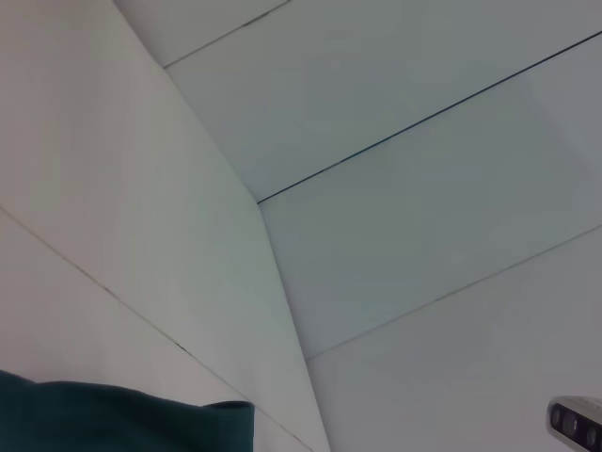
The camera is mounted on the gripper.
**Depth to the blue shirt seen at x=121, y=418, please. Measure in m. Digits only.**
0.303

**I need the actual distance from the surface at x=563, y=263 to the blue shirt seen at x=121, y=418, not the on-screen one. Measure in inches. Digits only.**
32.2

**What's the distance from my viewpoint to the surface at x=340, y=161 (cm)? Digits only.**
120.8

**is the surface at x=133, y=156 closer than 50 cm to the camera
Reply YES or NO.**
NO

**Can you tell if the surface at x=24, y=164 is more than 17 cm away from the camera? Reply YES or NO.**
YES

